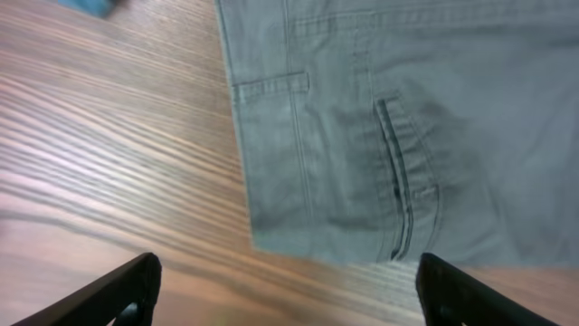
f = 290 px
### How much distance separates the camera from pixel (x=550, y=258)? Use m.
0.296 metres

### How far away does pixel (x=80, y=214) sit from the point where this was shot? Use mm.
235 millimetres

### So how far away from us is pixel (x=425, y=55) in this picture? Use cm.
21.2 centimetres

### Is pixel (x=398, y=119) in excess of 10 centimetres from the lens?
yep

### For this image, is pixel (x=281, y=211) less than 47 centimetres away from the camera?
yep

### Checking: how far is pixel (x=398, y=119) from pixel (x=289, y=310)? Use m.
0.212 metres

